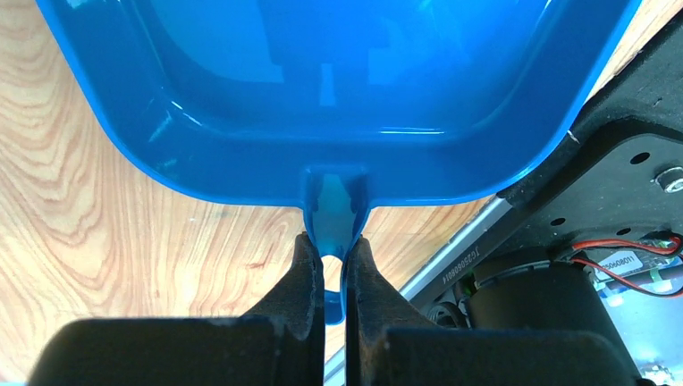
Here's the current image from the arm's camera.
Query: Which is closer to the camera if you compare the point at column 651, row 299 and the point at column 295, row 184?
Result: The point at column 295, row 184
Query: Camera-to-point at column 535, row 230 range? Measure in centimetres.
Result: 17.6 cm
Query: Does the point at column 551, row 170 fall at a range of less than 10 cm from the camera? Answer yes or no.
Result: No
